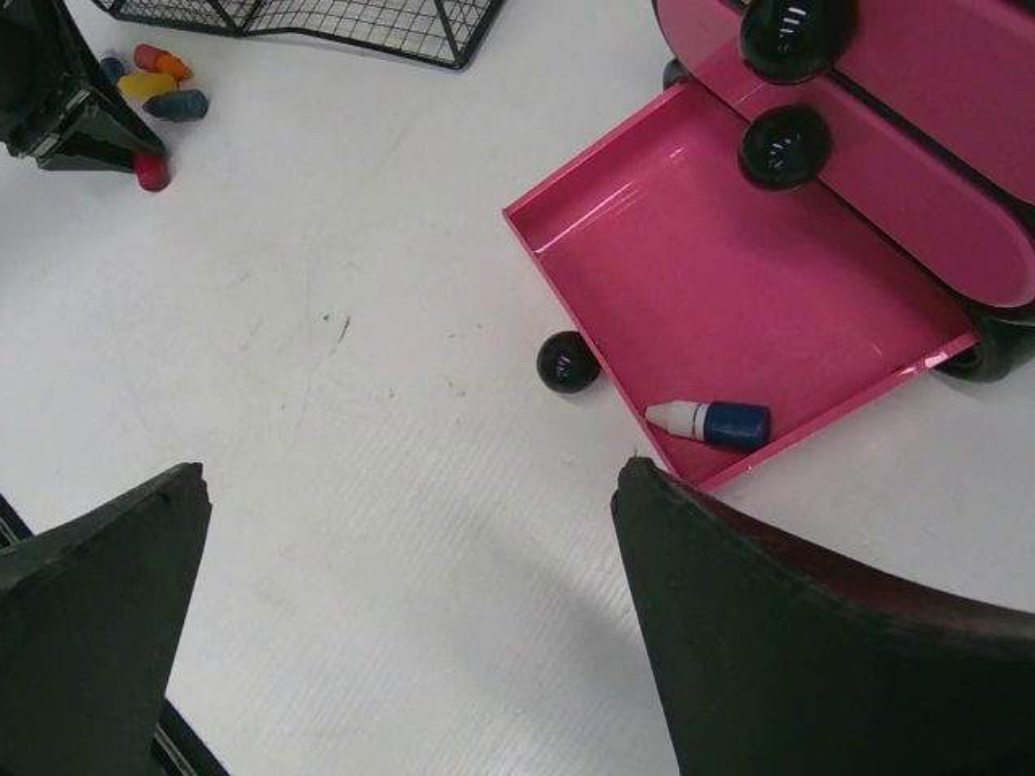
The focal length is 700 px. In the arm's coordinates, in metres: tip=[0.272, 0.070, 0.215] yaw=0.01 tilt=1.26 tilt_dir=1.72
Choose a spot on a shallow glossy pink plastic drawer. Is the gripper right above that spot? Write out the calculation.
Shallow glossy pink plastic drawer: at (741, 298)
Going straight down, the gripper lands at: (590, 570)
Gap right in the image ≈ 0.083 m
Gap up in the image ≈ 0.121 m
Image right, in the arm's axes = (cos(yaw), sin(yaw)) = (cos(0.01), sin(0.01)) = (1.000, 0.010)
Image up, in the arm's axes = (-sin(yaw), cos(yaw)) = (-0.010, 1.000)
Move = gap right · image right + gap up · image up = 0.083 · (1.000, 0.010) + 0.121 · (-0.010, 1.000) = (0.082, 0.122) m
Goal = tip + move = (0.272, 0.070) + (0.082, 0.122) = (0.354, 0.192) m
Length of the move = √(0.082² + 0.122²) = 0.147 m
Lined up (within 0.02 m)? 0.147 ≥ 0.02, so no
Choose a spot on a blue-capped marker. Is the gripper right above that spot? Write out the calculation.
Blue-capped marker: at (726, 424)
Going straight down, the gripper lands at: (590, 570)
Gap right in the image ≈ 0.068 m
Gap up in the image ≈ 0.054 m
Image right, in the arm's axes = (cos(yaw), sin(yaw)) = (cos(0.01), sin(0.01)) = (1.000, 0.010)
Image up, in the arm's axes = (-sin(yaw), cos(yaw)) = (-0.010, 1.000)
Move = gap right · image right + gap up · image up = 0.068 · (1.000, 0.010) + 0.054 · (-0.010, 1.000) = (0.067, 0.055) m
Goal = tip + move = (0.272, 0.070) + (0.067, 0.055) = (0.339, 0.125) m
Length of the move = √(0.067² + 0.055²) = 0.087 m
Lined up (within 0.02 m)? 0.087 ≥ 0.02, so no
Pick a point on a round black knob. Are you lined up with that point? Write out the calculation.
Round black knob: at (794, 31)
Going straight down, the gripper lands at: (590, 570)
Gap right in the image ≈ 0.098 m
Gap up in the image ≈ 0.128 m
Image right, in the arm's axes = (cos(yaw), sin(yaw)) = (cos(0.01), sin(0.01)) = (1.000, 0.010)
Image up, in the arm's axes = (-sin(yaw), cos(yaw)) = (-0.010, 1.000)
Move = gap right · image right + gap up · image up = 0.098 · (1.000, 0.010) + 0.128 · (-0.010, 1.000) = (0.097, 0.129) m
Goal = tip + move = (0.272, 0.070) + (0.097, 0.129) = (0.369, 0.199) m
Length of the move = √(0.097² + 0.129²) = 0.161 m
Lined up (within 0.02 m)? 0.161 ≥ 0.02, so no
